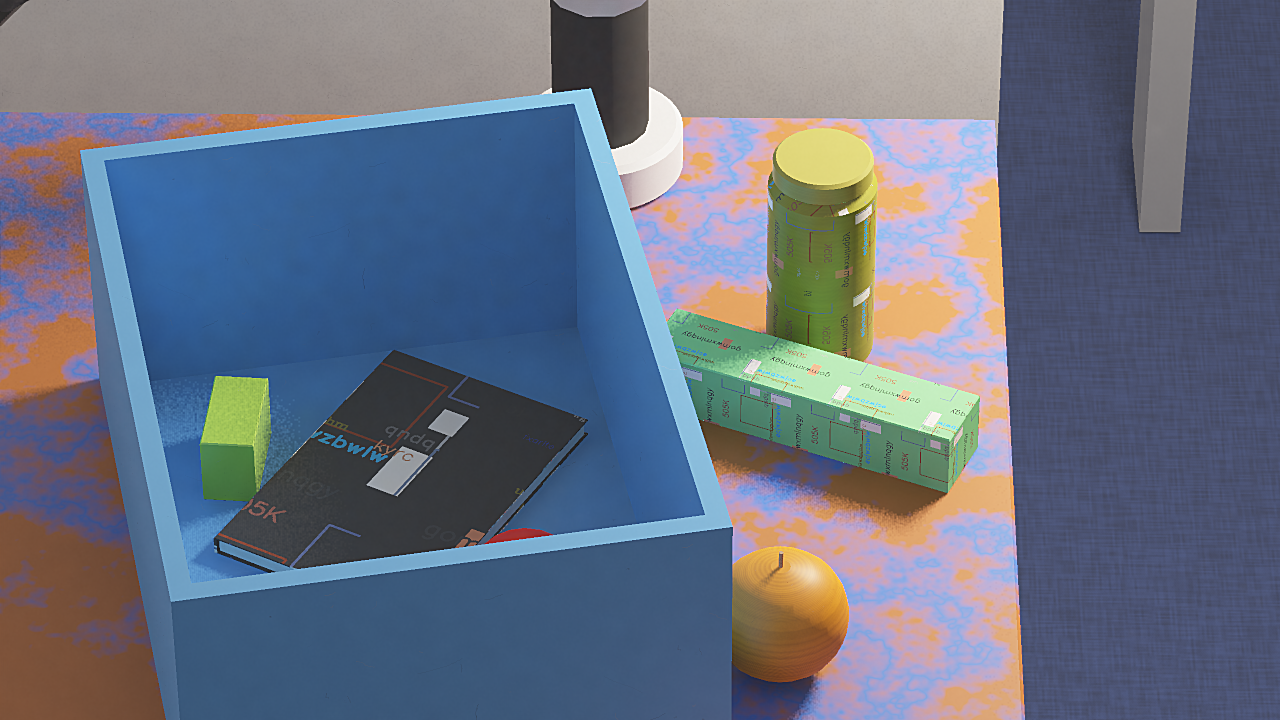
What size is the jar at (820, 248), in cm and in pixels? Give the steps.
Actual size ≈ 13.2 cm
Edge pixels: (818, 348), (824, 128)
Apparent size = sqrt((824 - 818)^2 + (348 - 128)^2) = 220 px
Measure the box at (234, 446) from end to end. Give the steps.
Actual size ≈ 7.4 cm
Edge pixels: (232, 500), (238, 377)
Apparent size = sqrt((238 - 232)^2 + (500 - 377)^2) = 123 px
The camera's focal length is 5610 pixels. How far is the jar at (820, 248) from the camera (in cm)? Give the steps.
Distance from the camera = focal length * actual size / apparent size = 5610 * 13.2 / 220 = 336.6 cm
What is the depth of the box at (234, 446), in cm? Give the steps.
Distance from the camera = focal length * actual size / apparent size = 5610 * 7.4 / 123 = 337.5 cm
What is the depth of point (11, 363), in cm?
335.3
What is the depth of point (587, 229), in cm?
328.0
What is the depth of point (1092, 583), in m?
4.566
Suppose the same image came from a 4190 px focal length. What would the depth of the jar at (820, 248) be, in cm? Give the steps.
Distance from the camera = focal length * actual size / apparent size = 4190 * 13.2 / 220 = 251.4 cm
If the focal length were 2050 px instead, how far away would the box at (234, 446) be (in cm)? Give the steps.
Distance from the camera = focal length * actual size / apparent size = 2050 * 7.4 / 123 = 123.3 cm
